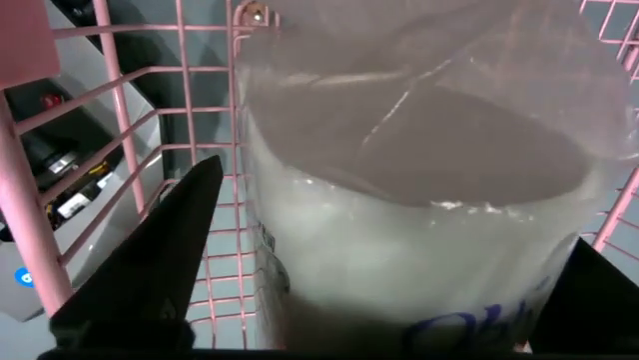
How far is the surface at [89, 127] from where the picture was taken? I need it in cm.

around 55.3 cm

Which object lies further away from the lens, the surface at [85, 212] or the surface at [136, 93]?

the surface at [85, 212]

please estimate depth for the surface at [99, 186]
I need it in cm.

around 68.0 cm

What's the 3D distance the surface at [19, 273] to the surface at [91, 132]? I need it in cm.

around 35.8 cm

